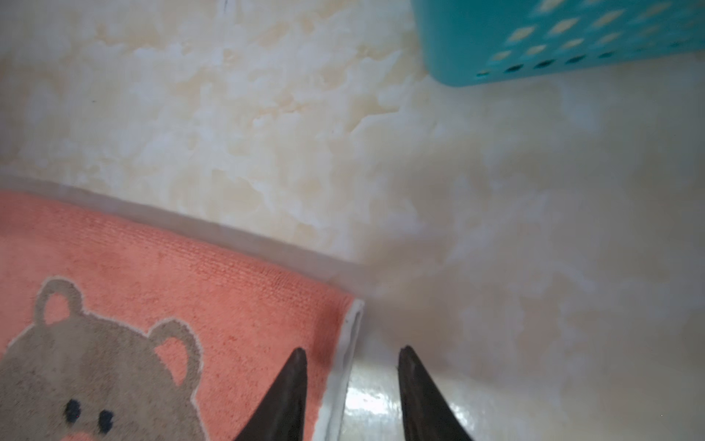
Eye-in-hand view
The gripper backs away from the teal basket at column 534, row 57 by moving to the left.
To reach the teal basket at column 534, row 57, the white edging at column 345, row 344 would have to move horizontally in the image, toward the right.
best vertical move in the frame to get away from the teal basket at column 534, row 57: down
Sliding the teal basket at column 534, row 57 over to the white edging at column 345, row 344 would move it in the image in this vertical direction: down.
